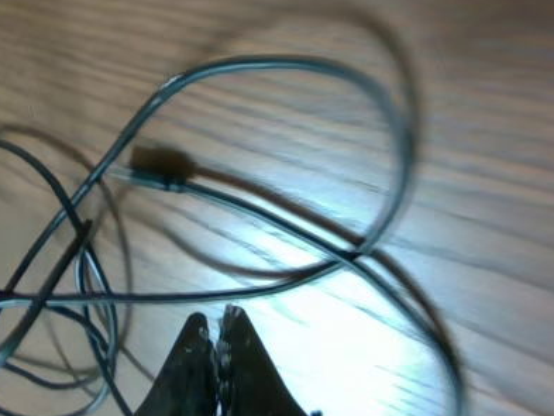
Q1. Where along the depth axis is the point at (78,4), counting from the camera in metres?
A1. 0.188

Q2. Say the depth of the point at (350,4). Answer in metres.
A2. 0.153

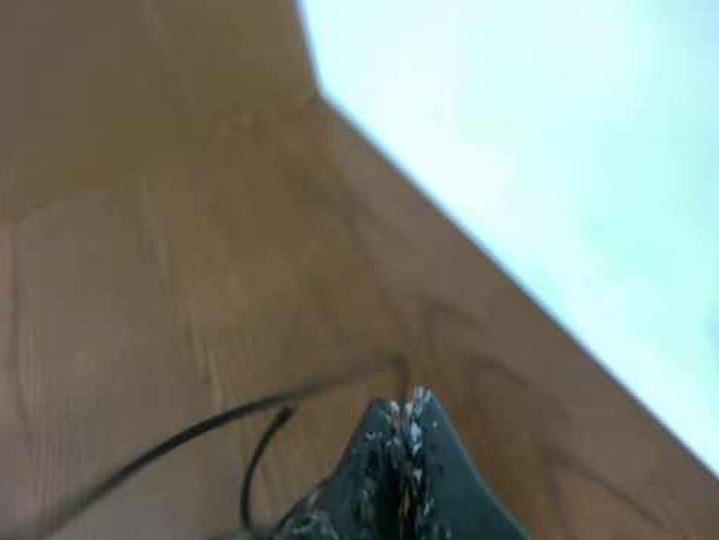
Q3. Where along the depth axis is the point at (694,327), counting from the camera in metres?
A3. 0.337

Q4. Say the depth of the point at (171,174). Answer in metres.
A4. 0.811

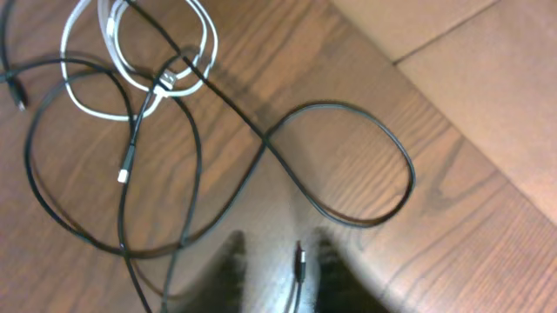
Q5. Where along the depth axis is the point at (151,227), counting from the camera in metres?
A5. 0.304

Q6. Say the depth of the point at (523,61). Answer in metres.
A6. 0.348

